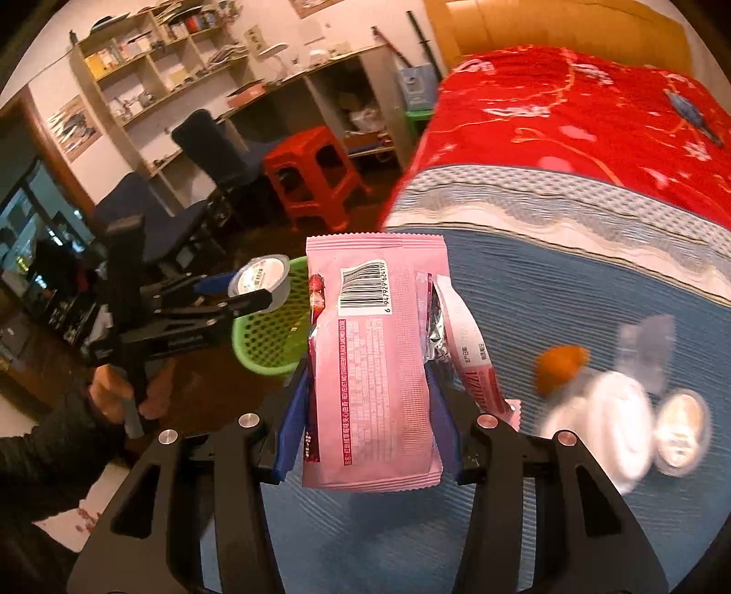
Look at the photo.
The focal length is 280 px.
1. depth of the spot at [464, 487]
a. 0.157 m b. 0.314 m
a.
2. How far is it from the spot at [510, 143] over to the spot at [464, 487]?
a. 1.045 m b. 0.291 m c. 0.153 m d. 0.551 m
d.
3. Taking 0.28 m as the threshold, is the spot at [510, 143] beyond it from the camera?
a. Yes b. No
a.
4. Depth to the spot at [217, 81], please.
a. 0.398 m b. 1.519 m c. 0.972 m d. 0.622 m
b.
5. how about the spot at [325, 104], is it farther than 2 m from the camera
a. No b. Yes
a.
6. ok so the spot at [270, 445] and the spot at [390, 363], which one is further away from the camera in this shot
a. the spot at [270, 445] b. the spot at [390, 363]
b.
7. How far do you reckon the spot at [325, 104] is from the spot at [177, 128]?
a. 3.267 m b. 1.680 m c. 0.863 m
c.
